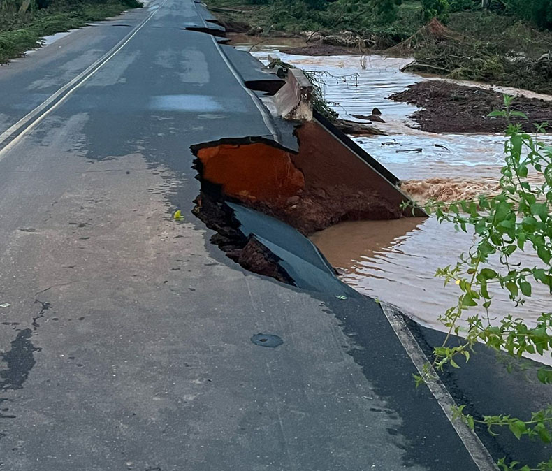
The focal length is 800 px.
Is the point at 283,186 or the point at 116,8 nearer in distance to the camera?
the point at 283,186

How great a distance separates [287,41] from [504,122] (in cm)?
2950

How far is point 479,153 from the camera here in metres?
15.1

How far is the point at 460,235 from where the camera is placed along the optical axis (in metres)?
9.45

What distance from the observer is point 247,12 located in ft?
216

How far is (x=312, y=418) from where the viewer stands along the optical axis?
377 centimetres

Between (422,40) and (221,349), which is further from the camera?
(422,40)

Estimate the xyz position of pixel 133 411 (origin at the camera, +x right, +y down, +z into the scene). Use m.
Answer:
(-0.68, 0.83, 3.77)

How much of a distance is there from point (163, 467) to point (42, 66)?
56.5 feet

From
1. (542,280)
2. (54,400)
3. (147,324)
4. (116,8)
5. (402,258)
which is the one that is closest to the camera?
(542,280)

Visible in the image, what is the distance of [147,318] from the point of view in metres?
4.82

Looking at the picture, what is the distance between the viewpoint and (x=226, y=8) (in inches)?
2980

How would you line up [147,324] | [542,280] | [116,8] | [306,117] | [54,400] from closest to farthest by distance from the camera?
1. [542,280]
2. [54,400]
3. [147,324]
4. [306,117]
5. [116,8]

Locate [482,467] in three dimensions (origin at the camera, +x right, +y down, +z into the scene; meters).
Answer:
(0.89, 1.00, 3.43)

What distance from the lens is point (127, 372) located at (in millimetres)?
4156

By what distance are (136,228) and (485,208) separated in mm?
3628

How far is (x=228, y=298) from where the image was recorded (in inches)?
203

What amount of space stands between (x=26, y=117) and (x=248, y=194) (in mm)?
4300

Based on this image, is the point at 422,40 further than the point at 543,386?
Yes

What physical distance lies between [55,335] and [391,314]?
2095mm

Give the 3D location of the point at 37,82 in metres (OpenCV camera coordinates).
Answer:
(-4.75, -3.04, 15.84)

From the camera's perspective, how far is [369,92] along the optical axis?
2492cm

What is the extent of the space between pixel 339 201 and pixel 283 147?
1.00 m
